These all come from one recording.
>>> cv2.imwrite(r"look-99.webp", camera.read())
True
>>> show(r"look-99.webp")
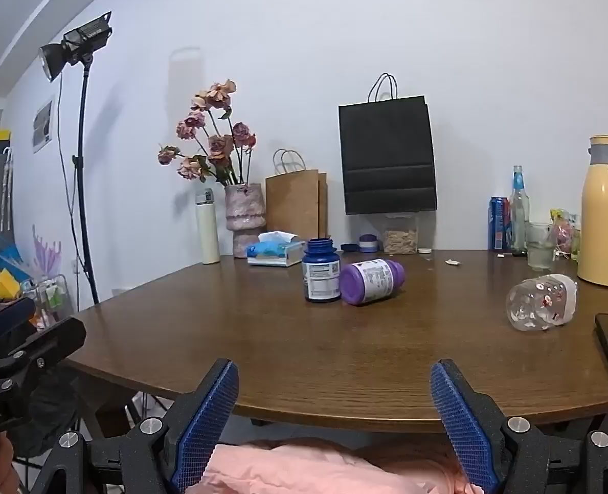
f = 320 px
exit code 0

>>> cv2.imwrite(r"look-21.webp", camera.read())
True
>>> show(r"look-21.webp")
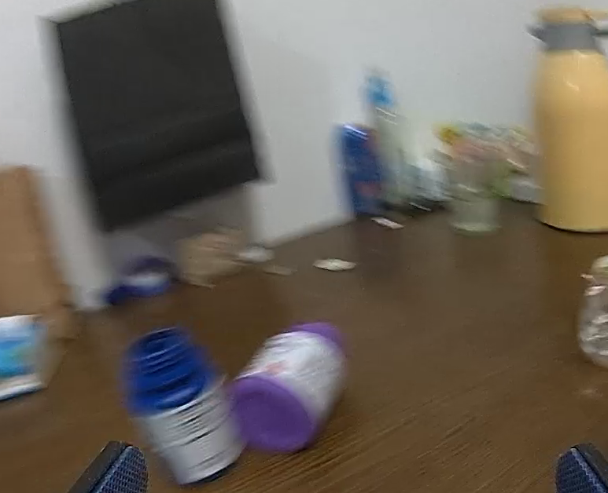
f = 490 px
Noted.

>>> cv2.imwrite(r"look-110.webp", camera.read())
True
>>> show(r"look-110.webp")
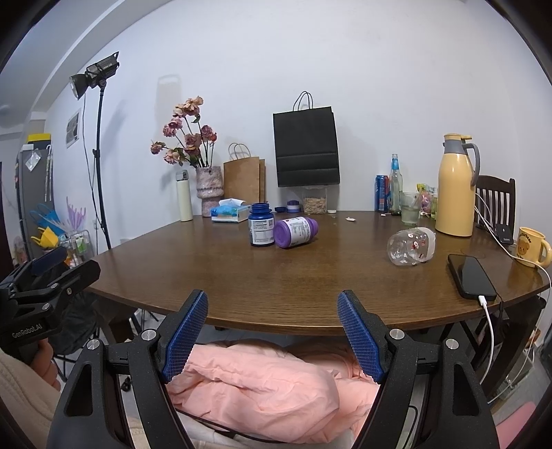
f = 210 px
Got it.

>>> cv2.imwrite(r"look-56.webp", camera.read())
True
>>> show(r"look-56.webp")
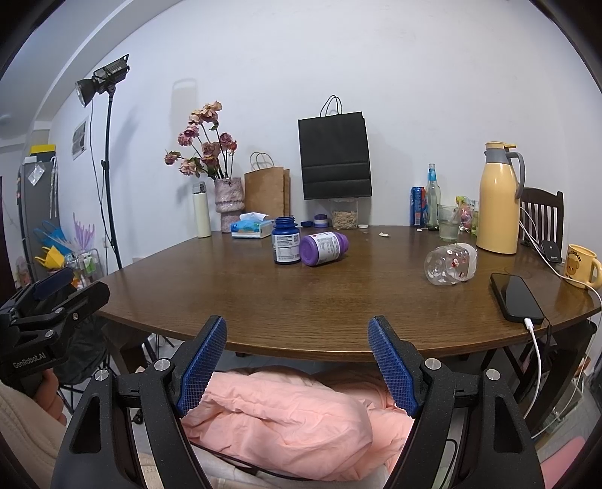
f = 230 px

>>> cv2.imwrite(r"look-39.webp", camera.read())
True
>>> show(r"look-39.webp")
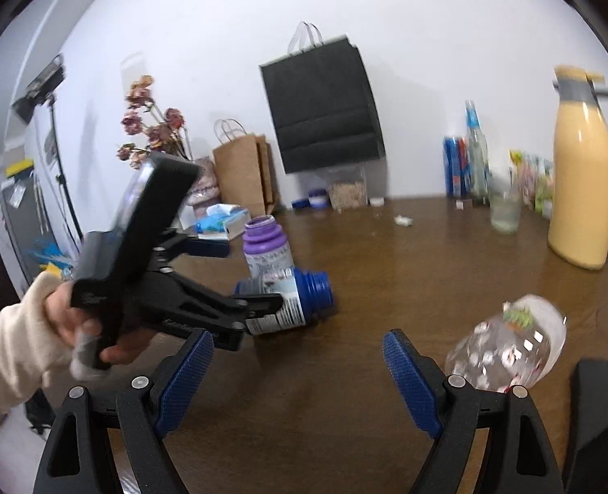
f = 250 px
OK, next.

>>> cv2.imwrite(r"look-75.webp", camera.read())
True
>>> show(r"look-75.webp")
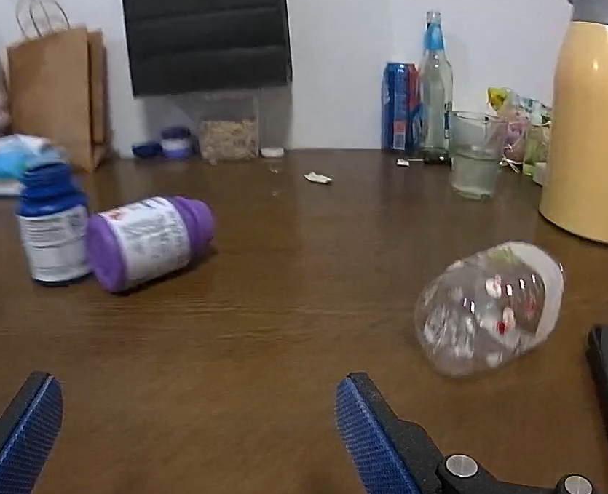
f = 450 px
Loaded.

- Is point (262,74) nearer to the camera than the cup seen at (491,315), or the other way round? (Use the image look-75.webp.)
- the cup seen at (491,315)
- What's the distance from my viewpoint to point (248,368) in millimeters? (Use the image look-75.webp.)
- about 260 millimetres
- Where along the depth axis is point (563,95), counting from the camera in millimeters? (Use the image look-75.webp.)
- about 450 millimetres
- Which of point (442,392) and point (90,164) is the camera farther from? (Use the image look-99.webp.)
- point (90,164)
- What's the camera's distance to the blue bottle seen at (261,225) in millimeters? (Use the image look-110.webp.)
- about 487 millimetres
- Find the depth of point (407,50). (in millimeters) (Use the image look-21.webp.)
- about 889 millimetres
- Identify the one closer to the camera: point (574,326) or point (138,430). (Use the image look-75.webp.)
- point (138,430)
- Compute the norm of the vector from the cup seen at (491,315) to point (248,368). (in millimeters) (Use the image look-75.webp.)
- about 145 millimetres
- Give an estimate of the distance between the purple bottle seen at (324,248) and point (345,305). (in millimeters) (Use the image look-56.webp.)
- about 171 millimetres
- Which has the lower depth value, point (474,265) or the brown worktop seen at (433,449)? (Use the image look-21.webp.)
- the brown worktop seen at (433,449)
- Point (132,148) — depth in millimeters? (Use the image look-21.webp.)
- about 623 millimetres
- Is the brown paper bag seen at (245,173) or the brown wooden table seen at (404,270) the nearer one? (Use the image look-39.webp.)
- the brown wooden table
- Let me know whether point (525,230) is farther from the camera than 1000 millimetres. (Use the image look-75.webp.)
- no
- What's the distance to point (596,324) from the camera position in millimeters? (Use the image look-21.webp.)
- about 305 millimetres
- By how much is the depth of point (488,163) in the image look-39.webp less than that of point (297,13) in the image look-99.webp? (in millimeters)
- 376 millimetres
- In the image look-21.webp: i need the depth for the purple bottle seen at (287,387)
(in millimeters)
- about 296 millimetres
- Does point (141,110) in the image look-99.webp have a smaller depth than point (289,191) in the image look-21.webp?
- no
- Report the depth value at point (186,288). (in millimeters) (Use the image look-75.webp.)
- about 345 millimetres
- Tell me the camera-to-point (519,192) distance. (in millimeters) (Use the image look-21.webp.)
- about 789 millimetres
